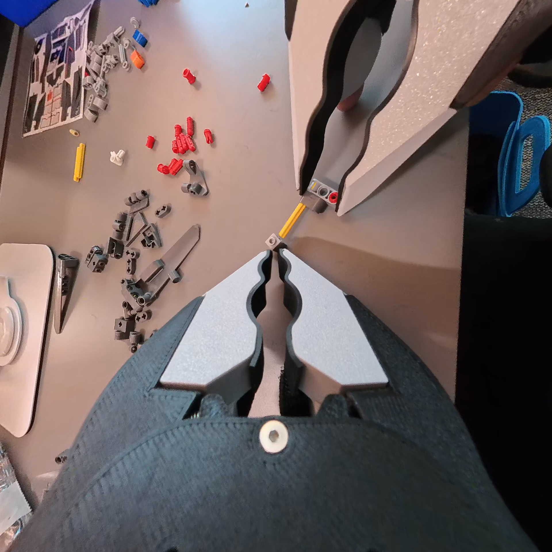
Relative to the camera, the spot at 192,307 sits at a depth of 9.0 centimeters.
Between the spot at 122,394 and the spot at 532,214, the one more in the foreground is the spot at 122,394.
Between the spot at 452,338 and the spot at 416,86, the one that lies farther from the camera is the spot at 452,338.
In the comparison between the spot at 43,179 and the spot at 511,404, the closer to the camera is the spot at 511,404.
